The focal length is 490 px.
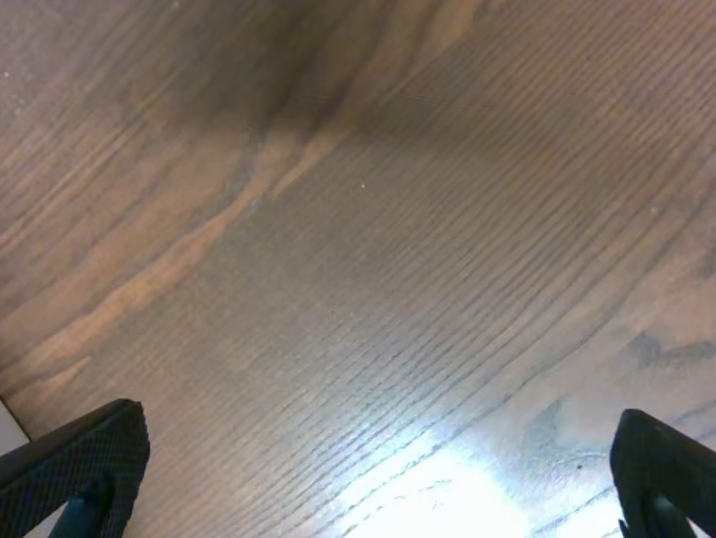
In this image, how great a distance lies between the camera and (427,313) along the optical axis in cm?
26.2

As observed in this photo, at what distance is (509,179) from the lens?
0.838ft

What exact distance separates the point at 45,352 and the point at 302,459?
160mm

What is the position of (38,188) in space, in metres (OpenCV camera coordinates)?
(-0.181, -0.046, 0.279)

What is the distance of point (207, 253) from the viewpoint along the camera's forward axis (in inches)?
10.71

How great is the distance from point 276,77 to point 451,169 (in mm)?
107

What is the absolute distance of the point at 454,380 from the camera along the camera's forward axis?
262 mm

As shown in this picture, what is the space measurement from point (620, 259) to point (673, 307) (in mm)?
38

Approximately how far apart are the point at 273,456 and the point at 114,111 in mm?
211

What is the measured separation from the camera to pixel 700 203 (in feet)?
0.810

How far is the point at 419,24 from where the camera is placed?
25.7 cm

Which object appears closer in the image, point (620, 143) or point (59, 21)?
point (620, 143)

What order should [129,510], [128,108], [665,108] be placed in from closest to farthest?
[129,510], [665,108], [128,108]

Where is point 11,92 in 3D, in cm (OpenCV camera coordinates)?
(-19.6, -10.0, 27.9)

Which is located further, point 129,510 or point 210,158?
point 210,158

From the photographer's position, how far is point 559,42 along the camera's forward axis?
0.250 meters

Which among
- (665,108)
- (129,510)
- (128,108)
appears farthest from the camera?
(128,108)

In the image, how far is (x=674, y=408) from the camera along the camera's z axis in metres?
0.252

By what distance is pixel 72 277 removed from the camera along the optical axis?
28.0cm

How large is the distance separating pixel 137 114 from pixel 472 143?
0.606 ft

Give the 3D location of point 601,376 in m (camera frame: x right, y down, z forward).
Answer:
(0.130, 0.057, 0.255)

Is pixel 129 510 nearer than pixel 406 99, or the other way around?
pixel 129 510

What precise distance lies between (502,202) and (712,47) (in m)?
0.133
